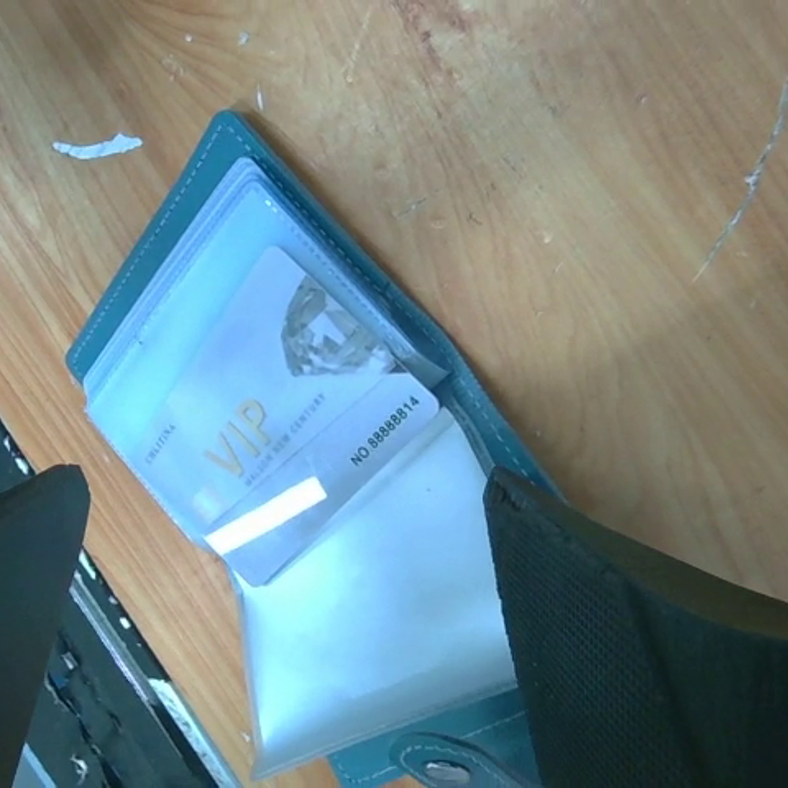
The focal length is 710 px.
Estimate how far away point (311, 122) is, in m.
0.164
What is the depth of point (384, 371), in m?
0.158
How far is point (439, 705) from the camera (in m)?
0.148
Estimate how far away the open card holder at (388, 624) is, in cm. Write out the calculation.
Real size ≈ 14.1 cm
Edge pixels: (187, 164), (440, 713)
Apparent size = sqrt((440 - 187)^2 + (713 - 164)^2) = 604 px
Depth = focal length * real size / apparent size = 710 * 14.1 / 604 = 16.6 cm
